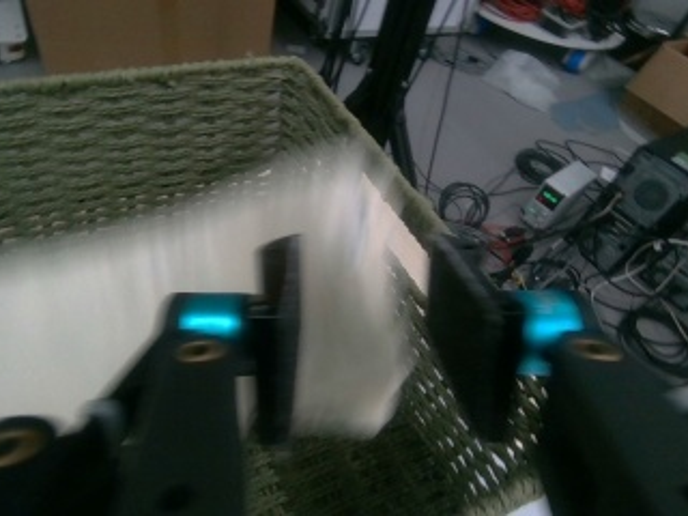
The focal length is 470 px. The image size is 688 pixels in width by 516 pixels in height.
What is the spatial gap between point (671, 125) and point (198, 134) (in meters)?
2.432

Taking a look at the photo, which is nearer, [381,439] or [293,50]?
[381,439]

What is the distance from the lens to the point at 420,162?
1.666 m

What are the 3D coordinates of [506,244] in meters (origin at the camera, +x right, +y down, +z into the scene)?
(0.470, -0.040, 1.385)

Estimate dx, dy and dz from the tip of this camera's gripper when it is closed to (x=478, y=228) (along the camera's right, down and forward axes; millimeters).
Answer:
(401, -94, 1321)

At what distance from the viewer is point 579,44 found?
2.273 m

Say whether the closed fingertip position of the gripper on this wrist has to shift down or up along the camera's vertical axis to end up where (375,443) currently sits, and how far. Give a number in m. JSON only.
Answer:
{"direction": "down", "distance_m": 0.097}

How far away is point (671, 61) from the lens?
6.554ft

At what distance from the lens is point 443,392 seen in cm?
23.8

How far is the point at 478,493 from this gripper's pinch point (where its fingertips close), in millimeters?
178

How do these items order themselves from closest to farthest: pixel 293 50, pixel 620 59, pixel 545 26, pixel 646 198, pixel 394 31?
pixel 394 31
pixel 646 198
pixel 293 50
pixel 545 26
pixel 620 59

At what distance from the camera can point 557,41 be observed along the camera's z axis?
2270 mm

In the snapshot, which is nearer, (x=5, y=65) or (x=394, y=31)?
(x=394, y=31)

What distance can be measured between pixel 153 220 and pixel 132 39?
4.685ft

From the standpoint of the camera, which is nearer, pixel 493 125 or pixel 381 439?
pixel 381 439

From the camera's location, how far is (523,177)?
1717mm

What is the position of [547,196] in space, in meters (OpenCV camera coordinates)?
(0.600, -0.182, 1.417)

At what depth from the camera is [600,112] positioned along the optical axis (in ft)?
7.202

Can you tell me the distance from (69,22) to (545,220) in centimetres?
153.5

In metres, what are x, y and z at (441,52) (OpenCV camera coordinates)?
(0.465, -0.980, 2.251)

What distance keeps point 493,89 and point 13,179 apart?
2.177 meters

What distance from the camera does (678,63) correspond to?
198.0 centimetres

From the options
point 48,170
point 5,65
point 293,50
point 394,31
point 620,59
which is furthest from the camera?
point 620,59

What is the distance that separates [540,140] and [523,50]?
818 millimetres

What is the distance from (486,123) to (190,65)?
1835 millimetres

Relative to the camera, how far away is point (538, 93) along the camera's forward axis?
7.011 ft

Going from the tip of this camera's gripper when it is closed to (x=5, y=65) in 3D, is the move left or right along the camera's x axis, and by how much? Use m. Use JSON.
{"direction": "left", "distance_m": 1.065}
